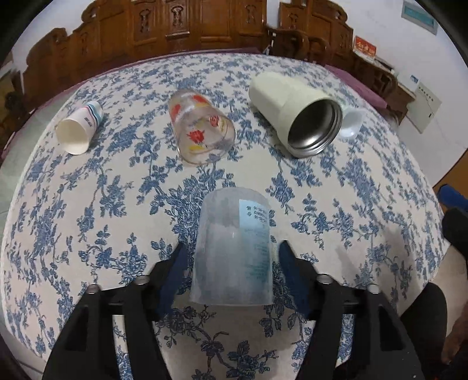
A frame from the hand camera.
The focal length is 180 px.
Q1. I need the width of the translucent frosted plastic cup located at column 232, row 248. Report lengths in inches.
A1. 2.0

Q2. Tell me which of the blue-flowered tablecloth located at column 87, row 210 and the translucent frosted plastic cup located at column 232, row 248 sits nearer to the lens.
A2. translucent frosted plastic cup

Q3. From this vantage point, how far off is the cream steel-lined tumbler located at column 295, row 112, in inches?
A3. 6.4

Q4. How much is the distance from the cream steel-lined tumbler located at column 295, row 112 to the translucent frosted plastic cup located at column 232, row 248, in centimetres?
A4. 14.8

